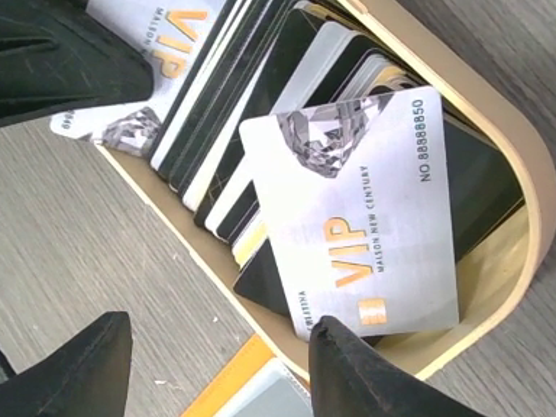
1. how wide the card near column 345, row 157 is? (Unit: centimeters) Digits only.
5.4
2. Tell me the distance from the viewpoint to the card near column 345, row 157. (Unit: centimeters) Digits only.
17.8
